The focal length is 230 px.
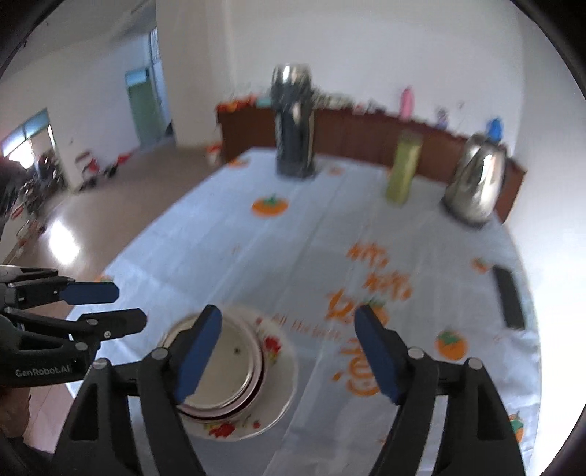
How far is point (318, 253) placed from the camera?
0.417m

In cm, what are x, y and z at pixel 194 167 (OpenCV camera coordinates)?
(-137.0, -123.6, 298.4)

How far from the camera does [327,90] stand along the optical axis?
2.067 meters

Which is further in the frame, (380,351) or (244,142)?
(244,142)

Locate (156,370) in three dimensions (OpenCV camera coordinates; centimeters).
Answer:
(-4.9, 4.5, 6.5)

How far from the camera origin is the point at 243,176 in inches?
26.81

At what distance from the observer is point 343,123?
1928 millimetres

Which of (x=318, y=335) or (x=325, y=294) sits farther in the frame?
(x=325, y=294)

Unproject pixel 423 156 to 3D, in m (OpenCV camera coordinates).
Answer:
(1.338, -0.915, 1.757)

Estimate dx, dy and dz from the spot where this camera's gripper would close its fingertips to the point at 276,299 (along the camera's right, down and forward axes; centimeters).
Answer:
(-1.7, 4.1, 22.0)

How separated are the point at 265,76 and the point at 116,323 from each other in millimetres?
3079

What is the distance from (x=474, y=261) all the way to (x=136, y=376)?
1.884 ft

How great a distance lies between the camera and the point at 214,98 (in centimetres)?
265.1

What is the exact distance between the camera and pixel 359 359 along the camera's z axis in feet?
0.879

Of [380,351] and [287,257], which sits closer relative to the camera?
[380,351]

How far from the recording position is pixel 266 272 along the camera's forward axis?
390 millimetres

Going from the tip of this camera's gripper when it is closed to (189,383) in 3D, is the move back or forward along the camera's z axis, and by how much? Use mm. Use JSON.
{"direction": "back", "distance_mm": 57}

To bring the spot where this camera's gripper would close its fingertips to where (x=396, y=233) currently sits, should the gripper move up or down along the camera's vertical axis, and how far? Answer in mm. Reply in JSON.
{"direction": "up", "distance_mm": 74}

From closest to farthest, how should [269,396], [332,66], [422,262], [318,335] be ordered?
1. [269,396]
2. [318,335]
3. [422,262]
4. [332,66]

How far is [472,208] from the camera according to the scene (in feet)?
1.421

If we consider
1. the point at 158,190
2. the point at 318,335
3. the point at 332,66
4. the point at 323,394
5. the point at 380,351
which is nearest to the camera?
the point at 380,351

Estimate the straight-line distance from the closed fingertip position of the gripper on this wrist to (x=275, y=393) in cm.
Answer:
14.9

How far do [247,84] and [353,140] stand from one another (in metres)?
1.656

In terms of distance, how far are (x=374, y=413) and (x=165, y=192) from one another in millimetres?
2955

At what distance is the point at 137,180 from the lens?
2.940 meters

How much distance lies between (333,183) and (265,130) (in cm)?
214.1

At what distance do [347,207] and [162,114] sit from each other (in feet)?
21.710
